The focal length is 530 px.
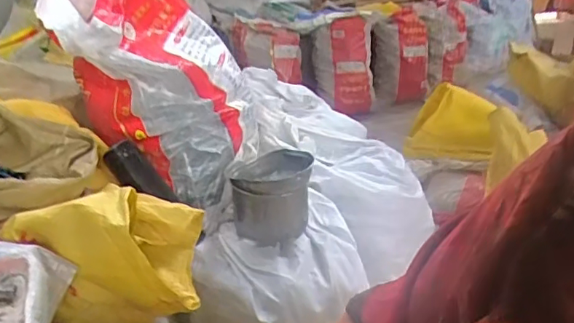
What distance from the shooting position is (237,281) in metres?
0.836

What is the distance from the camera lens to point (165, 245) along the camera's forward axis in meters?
0.766

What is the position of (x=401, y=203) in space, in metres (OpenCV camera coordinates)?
(0.255, 0.093, 1.169)

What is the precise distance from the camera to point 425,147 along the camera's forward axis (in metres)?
1.826

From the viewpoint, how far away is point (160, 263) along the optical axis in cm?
76.0

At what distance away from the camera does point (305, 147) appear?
1226mm

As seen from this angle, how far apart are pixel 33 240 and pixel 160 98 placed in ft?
1.172

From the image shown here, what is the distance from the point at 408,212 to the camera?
117.4 centimetres

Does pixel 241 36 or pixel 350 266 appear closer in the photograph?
pixel 350 266

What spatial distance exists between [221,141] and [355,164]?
35.7 centimetres

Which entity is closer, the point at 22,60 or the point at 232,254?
the point at 232,254

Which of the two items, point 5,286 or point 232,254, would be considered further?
point 232,254

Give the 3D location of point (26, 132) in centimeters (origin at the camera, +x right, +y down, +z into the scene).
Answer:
(-39.1, -4.3, 79.0)

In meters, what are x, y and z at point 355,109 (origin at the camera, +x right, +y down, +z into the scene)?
(0.358, -0.273, 2.763)

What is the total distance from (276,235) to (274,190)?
98 millimetres

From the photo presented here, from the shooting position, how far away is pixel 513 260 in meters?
0.242

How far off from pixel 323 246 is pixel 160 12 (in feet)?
1.744

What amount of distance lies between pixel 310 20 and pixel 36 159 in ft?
7.122

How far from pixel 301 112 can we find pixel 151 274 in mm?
952

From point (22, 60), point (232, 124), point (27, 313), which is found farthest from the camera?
point (22, 60)

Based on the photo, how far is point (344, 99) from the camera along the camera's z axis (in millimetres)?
2657

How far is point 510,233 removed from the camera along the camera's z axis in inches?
9.74

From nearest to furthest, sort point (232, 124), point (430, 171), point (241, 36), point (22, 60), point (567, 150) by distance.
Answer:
1. point (567, 150)
2. point (232, 124)
3. point (430, 171)
4. point (22, 60)
5. point (241, 36)
